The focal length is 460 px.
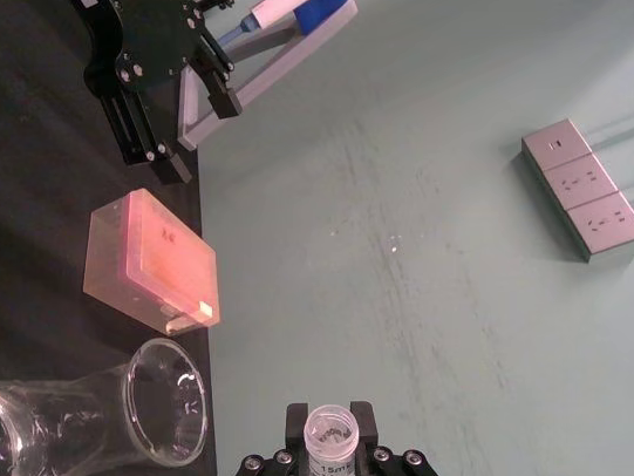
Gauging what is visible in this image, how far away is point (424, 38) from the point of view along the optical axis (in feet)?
3.622

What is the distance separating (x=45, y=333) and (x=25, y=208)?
9.4cm

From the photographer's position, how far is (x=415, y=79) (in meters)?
1.057

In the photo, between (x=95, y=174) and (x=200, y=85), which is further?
(x=200, y=85)

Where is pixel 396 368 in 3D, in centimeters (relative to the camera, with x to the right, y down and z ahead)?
(13.4, 22.0, 77.1)

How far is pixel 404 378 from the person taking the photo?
29.88 inches

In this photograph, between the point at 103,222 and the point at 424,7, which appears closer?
the point at 103,222

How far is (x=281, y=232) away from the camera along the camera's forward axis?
98.5 cm

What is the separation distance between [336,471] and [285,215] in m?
0.882

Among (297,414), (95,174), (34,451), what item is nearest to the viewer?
(297,414)

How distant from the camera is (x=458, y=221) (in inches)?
33.91

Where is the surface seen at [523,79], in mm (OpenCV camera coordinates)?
(421, -324, 955)

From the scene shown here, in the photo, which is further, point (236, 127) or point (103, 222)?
point (236, 127)

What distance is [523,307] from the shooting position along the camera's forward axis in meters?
0.747

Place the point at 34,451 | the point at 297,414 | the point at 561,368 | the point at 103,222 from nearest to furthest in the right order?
1. the point at 297,414
2. the point at 34,451
3. the point at 103,222
4. the point at 561,368

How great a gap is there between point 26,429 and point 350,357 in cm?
66.3

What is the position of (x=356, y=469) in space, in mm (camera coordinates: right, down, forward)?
(12, 70, 136)

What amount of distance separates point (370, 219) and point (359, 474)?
31.76 inches

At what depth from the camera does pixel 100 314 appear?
1.195ft

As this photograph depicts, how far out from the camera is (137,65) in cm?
25.1

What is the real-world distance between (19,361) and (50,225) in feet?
0.354

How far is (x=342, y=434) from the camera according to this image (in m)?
0.142

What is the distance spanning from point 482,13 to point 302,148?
0.514 m
